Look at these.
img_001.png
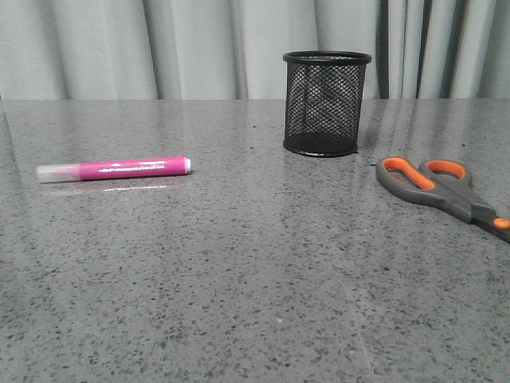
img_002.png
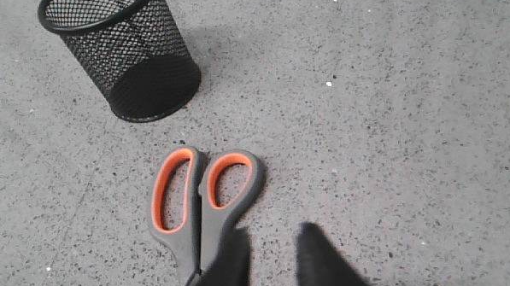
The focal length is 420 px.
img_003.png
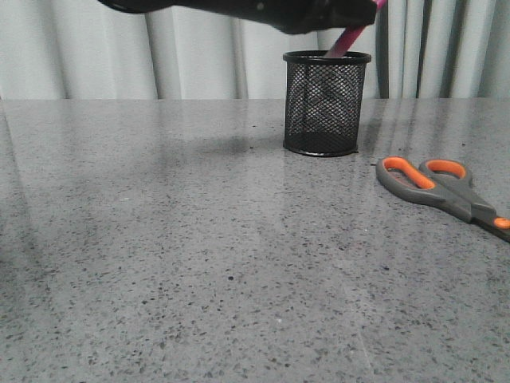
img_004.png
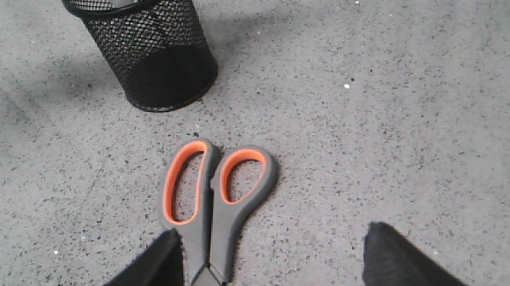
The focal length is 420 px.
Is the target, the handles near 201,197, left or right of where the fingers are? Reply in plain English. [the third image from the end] With the gripper as reference, the handles near 201,197 sits to the left.
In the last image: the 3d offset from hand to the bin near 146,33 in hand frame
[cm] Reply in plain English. Getting the fingertips onto the bin near 146,33 requires moving 8.8 cm to the left, 4.0 cm up and 20.3 cm forward.
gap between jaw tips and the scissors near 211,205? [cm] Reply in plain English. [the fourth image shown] The distance separating the scissors near 211,205 from the fingertips is 16.0 cm.
